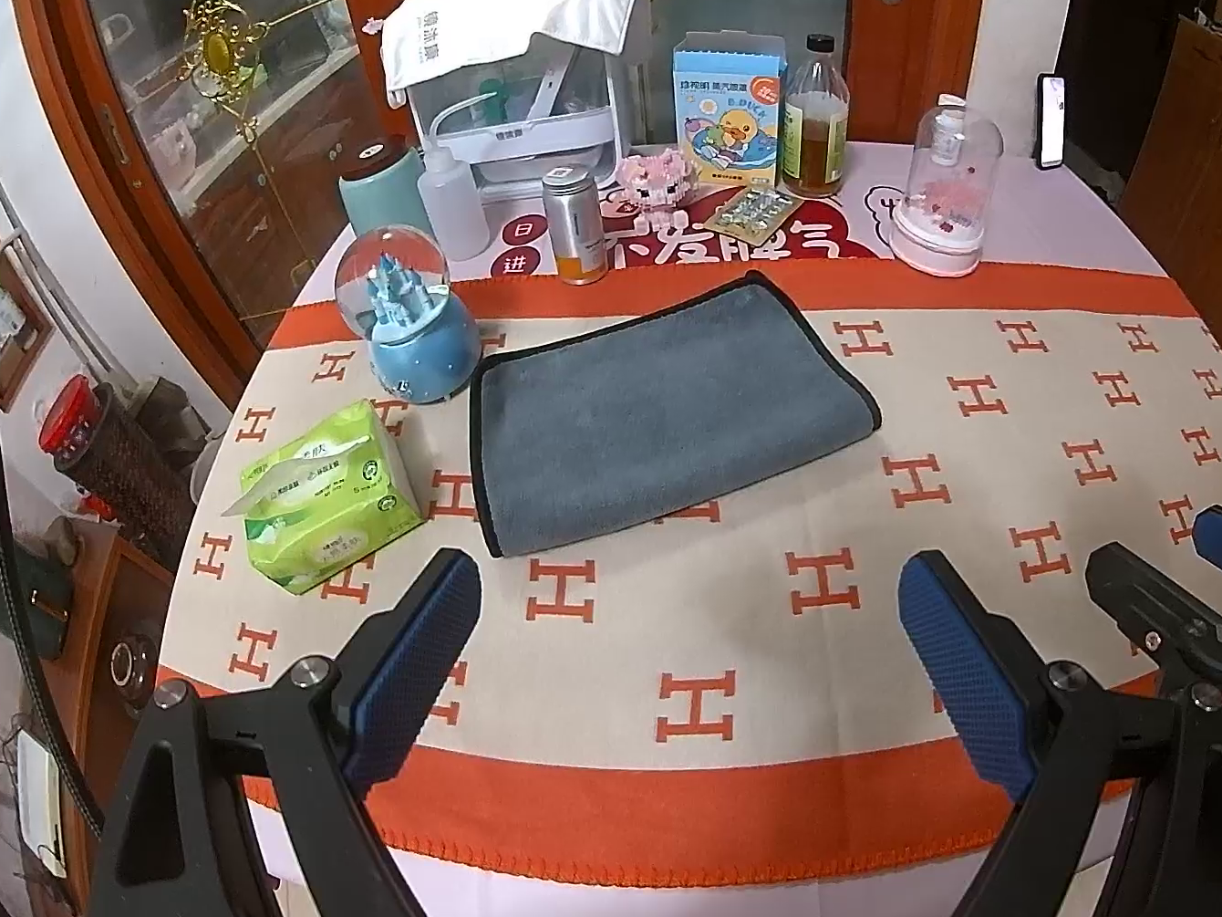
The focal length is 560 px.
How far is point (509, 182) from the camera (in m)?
0.655
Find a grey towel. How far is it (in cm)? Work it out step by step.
Pixel: (660, 416)
Edges: (472, 472), (831, 354)
Apparent size = √((831 - 472)² + (472 - 354)²) = 378 px
Physical size ≈ 29.1 cm
Depth = focal length · physical size / apparent size = 560 · 29.1 / 378 = 43.1 cm
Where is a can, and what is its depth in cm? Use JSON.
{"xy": [578, 224], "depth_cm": 49.1}
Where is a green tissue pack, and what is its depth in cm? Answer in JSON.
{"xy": [323, 498], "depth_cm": 32.8}
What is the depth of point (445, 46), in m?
0.470
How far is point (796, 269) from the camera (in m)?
0.541
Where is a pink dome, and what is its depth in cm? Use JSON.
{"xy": [947, 197], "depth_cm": 48.3}
